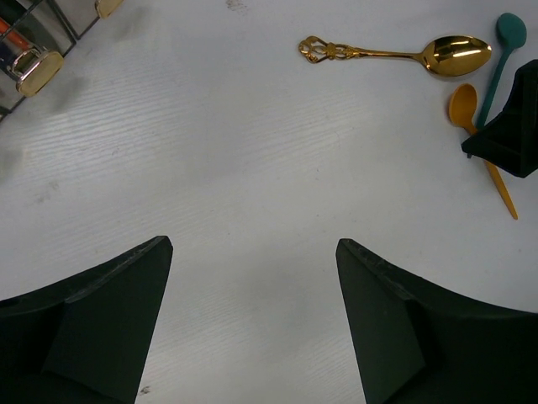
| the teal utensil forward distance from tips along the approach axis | 31 centimetres. |
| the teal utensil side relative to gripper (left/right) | Right. |
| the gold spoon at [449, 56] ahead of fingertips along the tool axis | 25 centimetres. |
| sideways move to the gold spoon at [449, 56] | Right by 19 centimetres. |
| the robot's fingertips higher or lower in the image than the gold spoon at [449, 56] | Lower. |
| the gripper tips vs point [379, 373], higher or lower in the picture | Higher. |
